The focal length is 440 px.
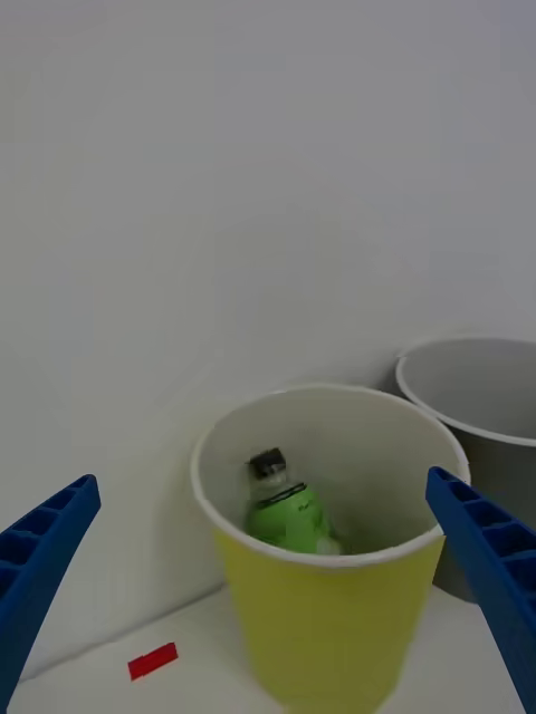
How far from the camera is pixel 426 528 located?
36.4cm

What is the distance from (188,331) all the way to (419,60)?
1.017 ft

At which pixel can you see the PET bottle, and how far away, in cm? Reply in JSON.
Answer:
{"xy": [286, 512], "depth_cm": 40.3}

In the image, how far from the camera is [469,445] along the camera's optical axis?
36.0 cm

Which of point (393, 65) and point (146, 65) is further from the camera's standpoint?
point (393, 65)

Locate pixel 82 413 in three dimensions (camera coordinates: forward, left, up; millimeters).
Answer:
(347, 146, -43)

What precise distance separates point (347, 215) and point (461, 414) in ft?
0.935

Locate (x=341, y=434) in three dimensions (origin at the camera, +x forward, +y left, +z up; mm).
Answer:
(435, -74, -75)

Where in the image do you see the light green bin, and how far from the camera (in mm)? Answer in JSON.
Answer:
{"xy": [325, 602], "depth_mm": 276}

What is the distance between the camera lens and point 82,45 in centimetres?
27.5

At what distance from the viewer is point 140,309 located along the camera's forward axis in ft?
1.119

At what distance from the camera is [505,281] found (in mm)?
520

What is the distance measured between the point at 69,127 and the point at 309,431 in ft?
1.055

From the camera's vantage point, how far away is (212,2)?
0.300m

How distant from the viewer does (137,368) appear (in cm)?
35.6

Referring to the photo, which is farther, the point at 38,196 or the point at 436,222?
the point at 436,222

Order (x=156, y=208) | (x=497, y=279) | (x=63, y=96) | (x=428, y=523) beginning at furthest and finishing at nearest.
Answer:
(x=497, y=279)
(x=428, y=523)
(x=156, y=208)
(x=63, y=96)

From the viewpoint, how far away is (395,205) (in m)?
0.418

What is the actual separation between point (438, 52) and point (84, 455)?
1.520ft
